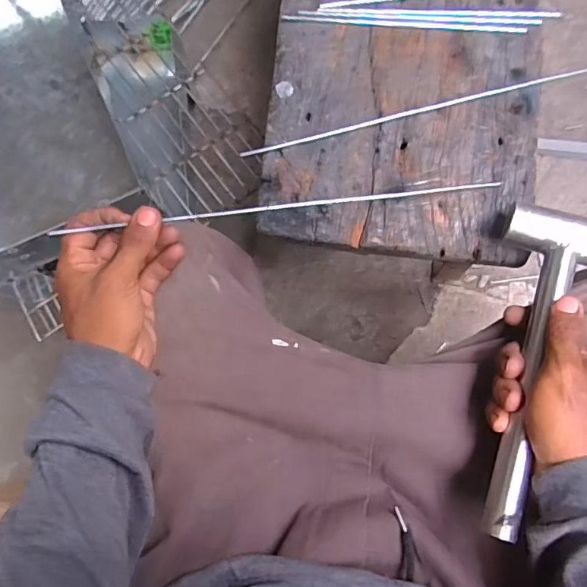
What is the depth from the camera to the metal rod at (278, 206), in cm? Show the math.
Opposite edges: (48, 232), (500, 184)
True size parallel to the image plane ≈ 39.6 cm
Size in pixels = √((500 − 48)² + (232 − 184)²) = 455 px
Focal length ≈ 500 px
Distance from the camera = focal length × true size / size in pixels = 500 × 39.6 / 455 = 43.5 cm
